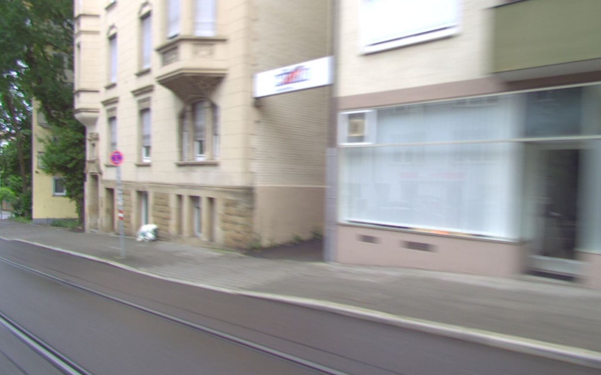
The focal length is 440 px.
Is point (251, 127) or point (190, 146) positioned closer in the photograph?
point (251, 127)

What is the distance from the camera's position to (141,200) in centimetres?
1862

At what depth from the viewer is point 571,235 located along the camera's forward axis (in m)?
10.4

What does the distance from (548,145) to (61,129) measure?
28.1m

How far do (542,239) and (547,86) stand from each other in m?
2.62

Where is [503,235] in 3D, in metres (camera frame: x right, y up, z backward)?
(3.60, -0.83, -7.47)

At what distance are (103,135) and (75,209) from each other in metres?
14.6

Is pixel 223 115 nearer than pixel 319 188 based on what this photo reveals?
Yes

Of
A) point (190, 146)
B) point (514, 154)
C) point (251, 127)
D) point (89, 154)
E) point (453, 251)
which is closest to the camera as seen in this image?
point (514, 154)

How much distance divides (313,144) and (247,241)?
391cm

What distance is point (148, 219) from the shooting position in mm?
17418

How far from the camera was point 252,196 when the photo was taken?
494 inches

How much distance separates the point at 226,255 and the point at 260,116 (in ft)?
13.1

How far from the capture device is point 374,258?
9.06 m

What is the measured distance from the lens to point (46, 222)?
33306 millimetres

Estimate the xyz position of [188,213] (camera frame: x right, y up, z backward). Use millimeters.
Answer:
(-3721, -873, -15017)

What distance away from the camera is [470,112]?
782 centimetres

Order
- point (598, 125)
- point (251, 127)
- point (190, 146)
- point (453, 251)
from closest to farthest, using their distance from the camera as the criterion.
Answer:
point (598, 125), point (453, 251), point (251, 127), point (190, 146)

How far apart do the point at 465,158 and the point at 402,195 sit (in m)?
1.50

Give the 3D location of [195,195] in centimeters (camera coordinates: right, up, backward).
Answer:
(-339, -25, -1451)

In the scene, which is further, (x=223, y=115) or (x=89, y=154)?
(x=89, y=154)

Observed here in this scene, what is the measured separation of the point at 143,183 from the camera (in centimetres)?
1800

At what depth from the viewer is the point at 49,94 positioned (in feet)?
85.7
